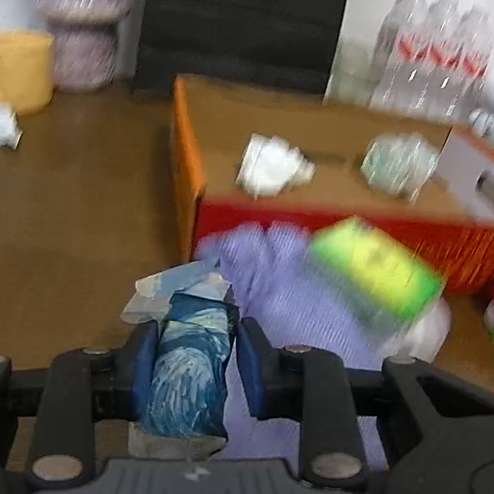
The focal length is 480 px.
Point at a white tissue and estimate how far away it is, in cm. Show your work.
Location: (273, 166)
Edges: (241, 160), (312, 178)
Size in the image = √((312 − 241)² + (178 − 160)²) = 73 px
Real size ≈ 6.8 cm
Depth = focal length × real size ÷ size in the image = 480 × 6.8 ÷ 73 = 44.7 cm
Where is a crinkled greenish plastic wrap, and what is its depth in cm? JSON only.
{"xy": [397, 166], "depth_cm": 44.0}
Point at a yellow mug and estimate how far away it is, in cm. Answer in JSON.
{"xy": [11, 71], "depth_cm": 48.1}
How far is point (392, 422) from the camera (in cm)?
8.2
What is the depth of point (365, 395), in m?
0.091
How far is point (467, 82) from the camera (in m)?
0.672
